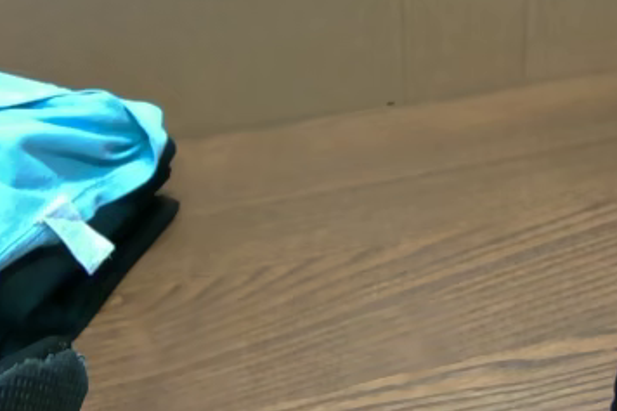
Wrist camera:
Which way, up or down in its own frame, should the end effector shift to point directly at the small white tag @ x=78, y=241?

Down.

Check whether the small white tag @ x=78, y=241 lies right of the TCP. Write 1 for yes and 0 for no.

0

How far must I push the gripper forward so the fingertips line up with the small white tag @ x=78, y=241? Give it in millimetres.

About 223 mm.

